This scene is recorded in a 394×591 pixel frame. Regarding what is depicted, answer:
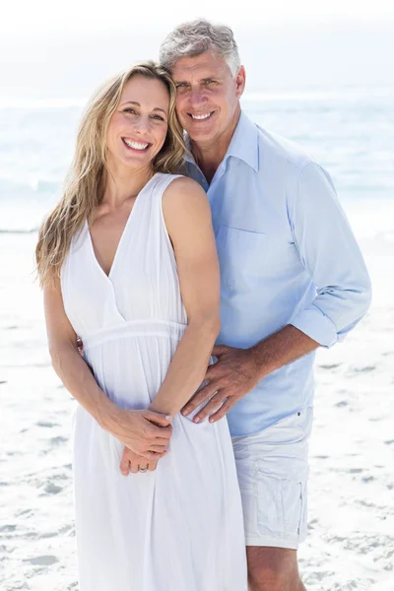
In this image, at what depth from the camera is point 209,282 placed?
2.38 metres

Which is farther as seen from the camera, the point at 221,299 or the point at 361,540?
the point at 361,540

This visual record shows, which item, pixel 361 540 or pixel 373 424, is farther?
pixel 373 424

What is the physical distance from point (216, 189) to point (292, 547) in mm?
1119

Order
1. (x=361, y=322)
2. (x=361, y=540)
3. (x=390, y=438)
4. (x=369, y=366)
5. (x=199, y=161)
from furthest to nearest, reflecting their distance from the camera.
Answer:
(x=361, y=322)
(x=369, y=366)
(x=390, y=438)
(x=361, y=540)
(x=199, y=161)

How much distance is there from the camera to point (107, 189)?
2611 millimetres

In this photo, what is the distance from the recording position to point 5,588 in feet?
11.5

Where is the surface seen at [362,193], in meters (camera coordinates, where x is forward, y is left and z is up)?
(16.34, -3.16, 1.94)

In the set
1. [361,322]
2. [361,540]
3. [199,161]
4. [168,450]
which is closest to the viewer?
[168,450]

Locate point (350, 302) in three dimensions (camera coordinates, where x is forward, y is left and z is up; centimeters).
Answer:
(257, -46, -2)

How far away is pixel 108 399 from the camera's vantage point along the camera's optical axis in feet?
7.91

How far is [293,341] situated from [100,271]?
608 mm

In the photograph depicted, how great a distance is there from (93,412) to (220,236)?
26.3 inches

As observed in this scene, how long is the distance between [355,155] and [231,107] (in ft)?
59.6

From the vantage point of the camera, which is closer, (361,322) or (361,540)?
(361,540)

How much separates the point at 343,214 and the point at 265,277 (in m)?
0.30

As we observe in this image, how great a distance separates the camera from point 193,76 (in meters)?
2.63

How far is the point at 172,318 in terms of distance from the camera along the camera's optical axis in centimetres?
241

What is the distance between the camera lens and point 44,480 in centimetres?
449

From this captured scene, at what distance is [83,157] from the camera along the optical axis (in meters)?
2.63

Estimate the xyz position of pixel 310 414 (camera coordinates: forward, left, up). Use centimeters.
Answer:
(277, -37, -38)

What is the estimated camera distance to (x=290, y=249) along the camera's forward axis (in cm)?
262

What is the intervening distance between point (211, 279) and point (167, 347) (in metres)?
0.23
